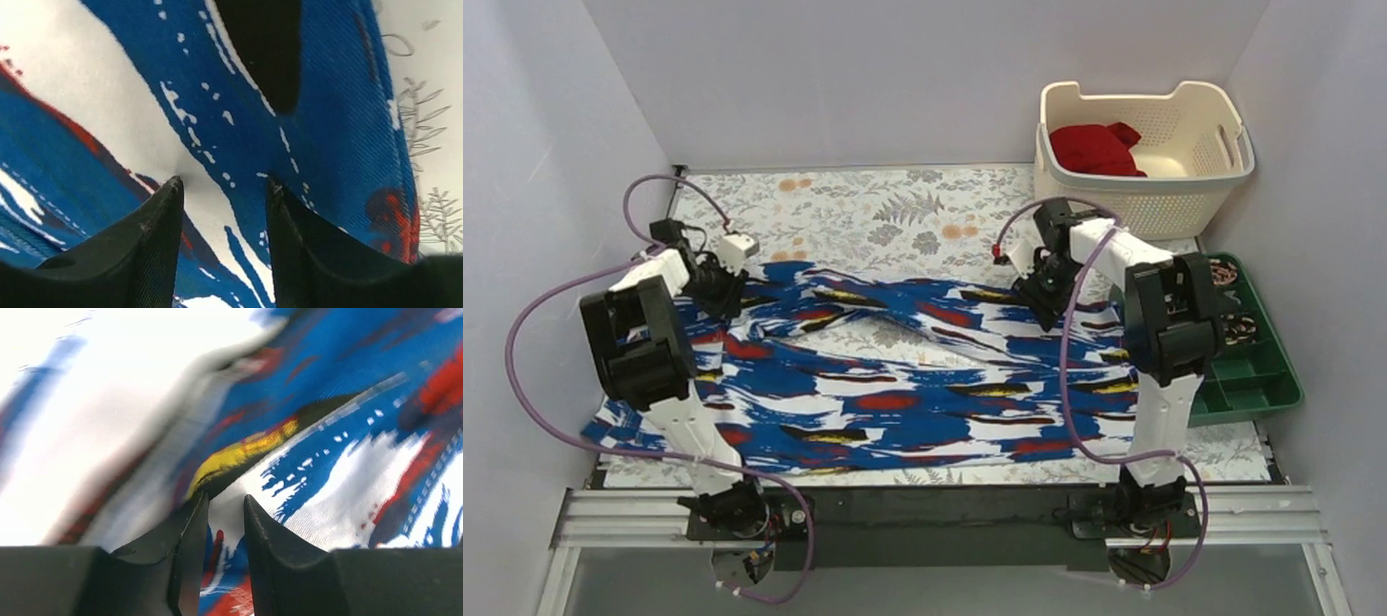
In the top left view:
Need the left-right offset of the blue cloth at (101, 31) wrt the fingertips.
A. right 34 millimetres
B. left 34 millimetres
B.
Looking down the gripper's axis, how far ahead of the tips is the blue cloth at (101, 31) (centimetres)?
1.5 centimetres
